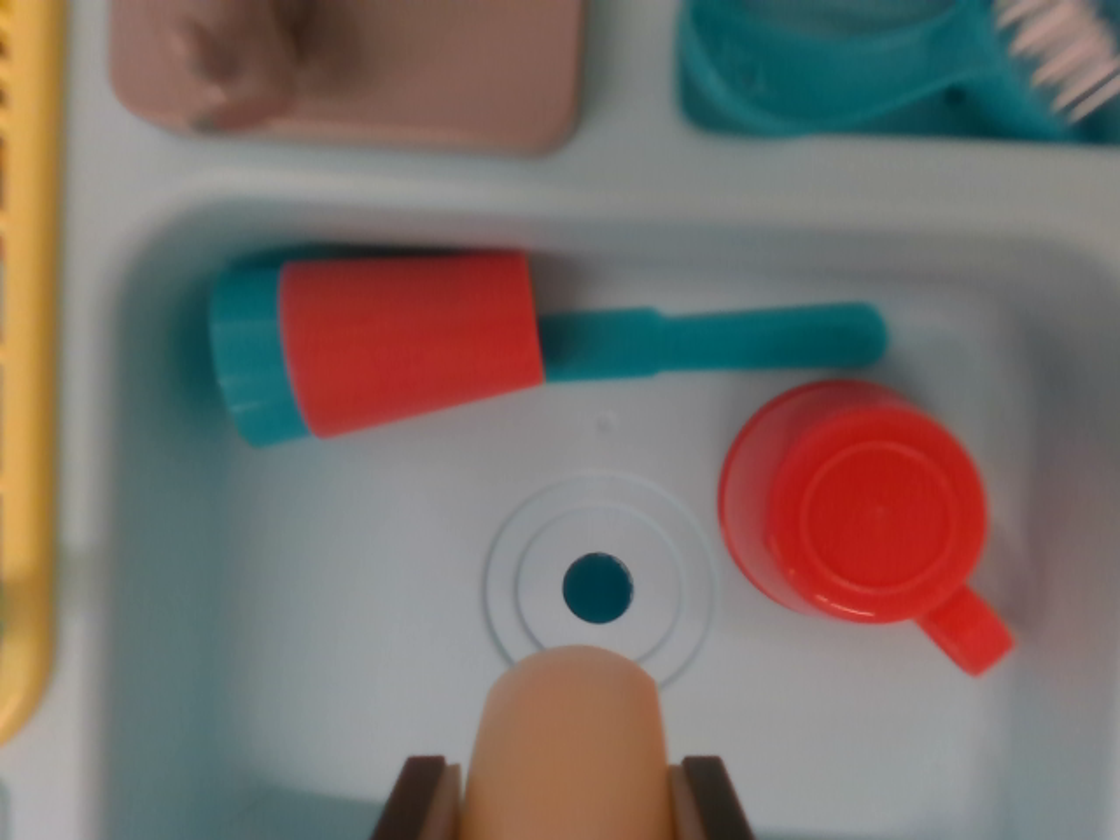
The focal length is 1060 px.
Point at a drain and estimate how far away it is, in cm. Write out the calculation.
Location: (599, 587)
Opposite edges: (598, 553), (598, 623)
Size in the image = 623 - 553 = 70 px
True size ≈ 1.8 cm
Distance = focal length * true size / size in the image = 1060 * 1.8 / 70 = 27.3 cm
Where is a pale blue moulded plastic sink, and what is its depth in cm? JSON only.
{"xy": [263, 683], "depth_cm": 27.2}
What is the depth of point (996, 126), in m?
0.21
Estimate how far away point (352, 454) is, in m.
0.27
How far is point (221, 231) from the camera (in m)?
0.22
